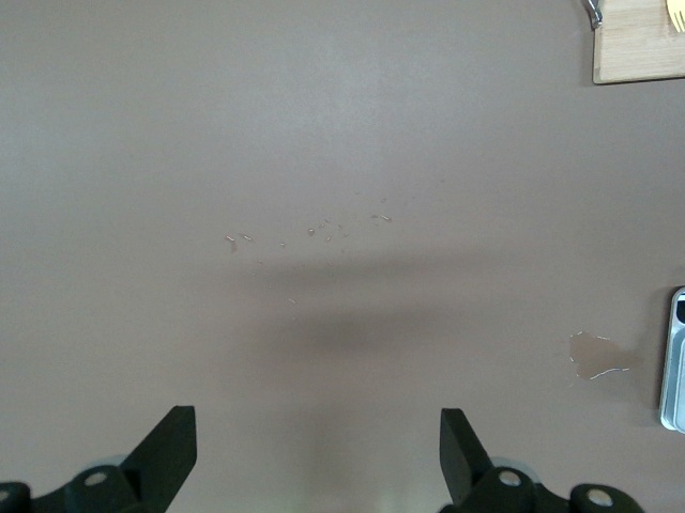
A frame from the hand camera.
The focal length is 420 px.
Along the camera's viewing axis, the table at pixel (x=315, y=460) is 60.8 cm out.
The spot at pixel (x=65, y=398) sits 60.1 cm from the camera.
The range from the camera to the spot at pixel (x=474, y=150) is 50.7 cm.
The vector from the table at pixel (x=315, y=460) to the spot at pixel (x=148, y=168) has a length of 46.8 cm.
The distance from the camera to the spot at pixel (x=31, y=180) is 53.5 cm.
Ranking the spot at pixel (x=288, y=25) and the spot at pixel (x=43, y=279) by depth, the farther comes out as the spot at pixel (x=43, y=279).
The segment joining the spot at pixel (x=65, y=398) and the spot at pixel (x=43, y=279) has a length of 18.0 cm.
